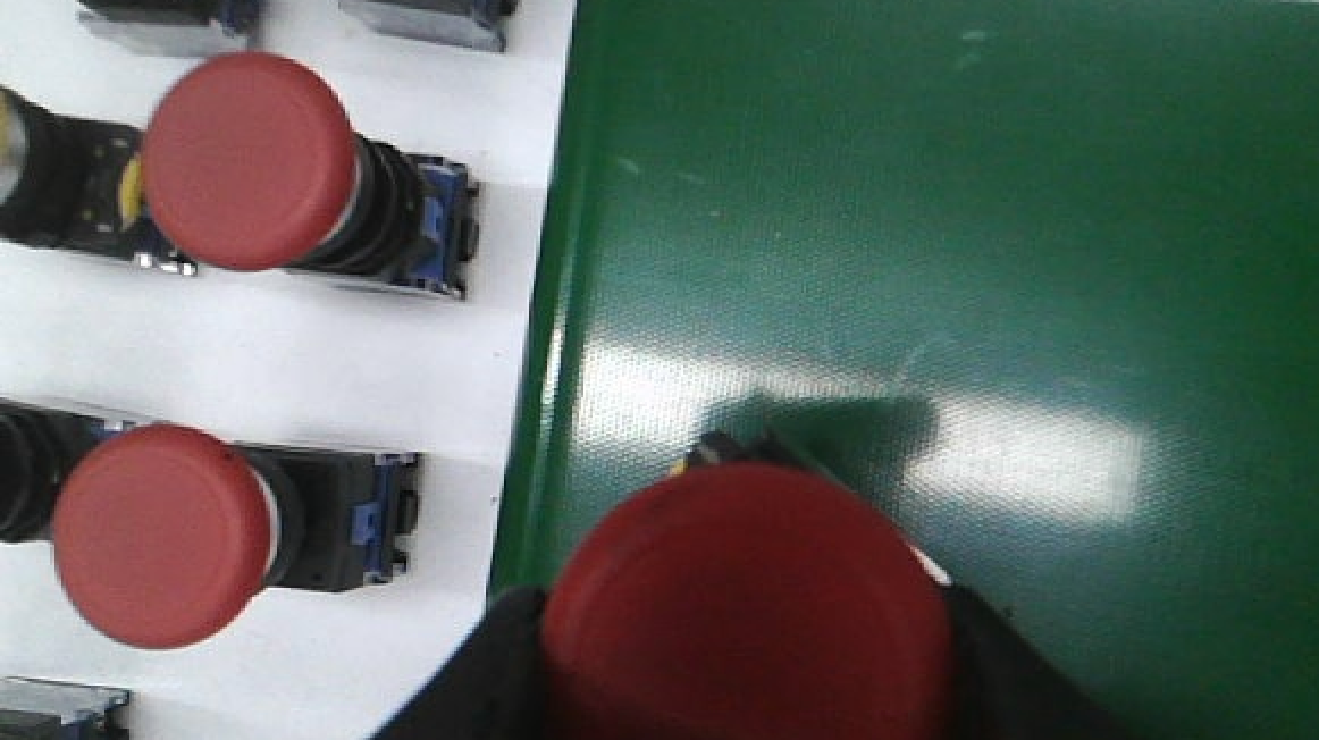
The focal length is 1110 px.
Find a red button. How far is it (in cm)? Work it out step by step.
Pixel: (164, 523)
Edge pixels: (163, 425), (163, 648)
Apparent size = 648 - 425 = 223 px
True size ≈ 3.7 cm
Depth = focal length · true size / apparent size = 1110 · 3.7 / 223 = 18.4 cm
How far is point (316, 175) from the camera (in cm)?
18.9
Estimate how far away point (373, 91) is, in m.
0.27
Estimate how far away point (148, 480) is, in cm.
19.0
